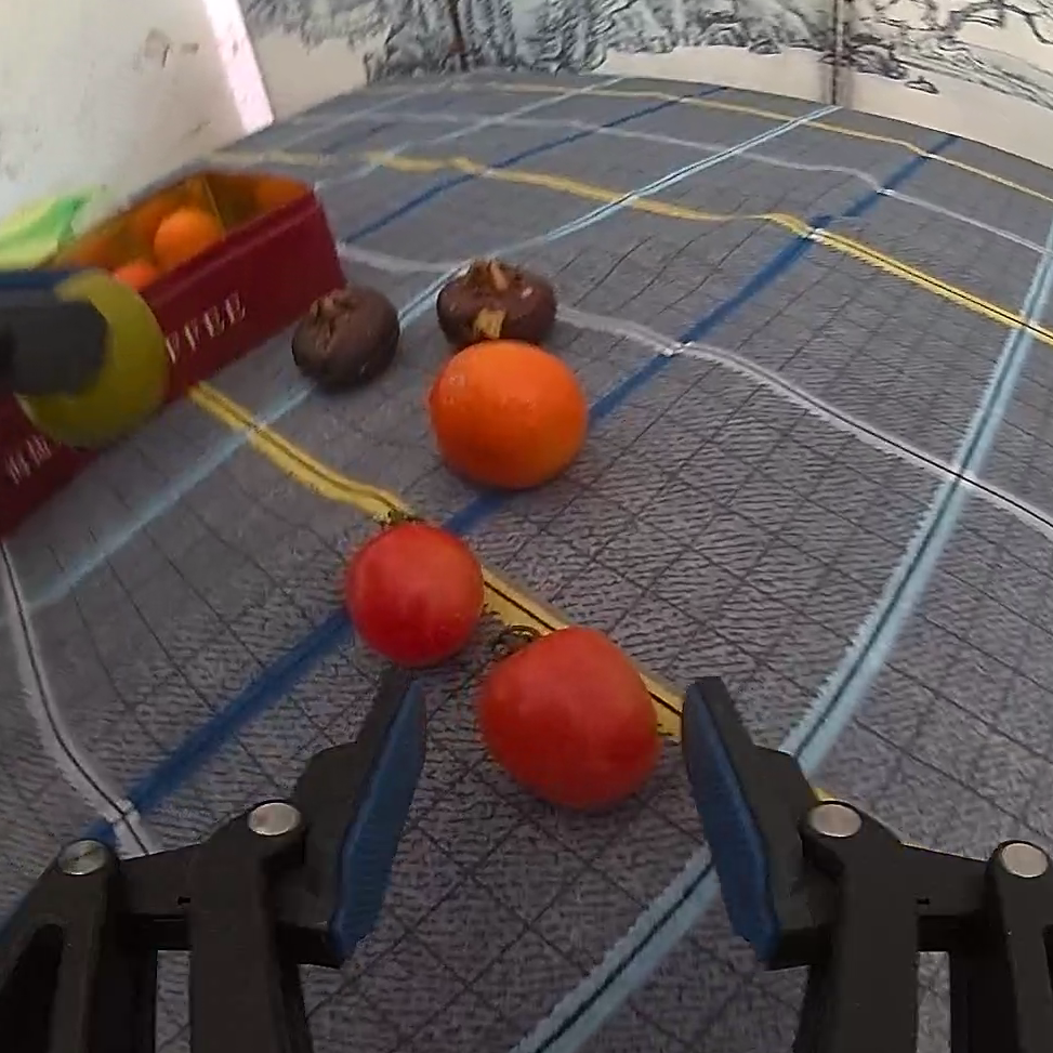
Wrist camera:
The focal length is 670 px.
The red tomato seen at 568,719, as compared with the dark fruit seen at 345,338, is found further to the right in the image.
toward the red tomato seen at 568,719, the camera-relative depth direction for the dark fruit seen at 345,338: closer
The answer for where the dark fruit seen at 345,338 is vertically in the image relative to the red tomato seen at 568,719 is up.
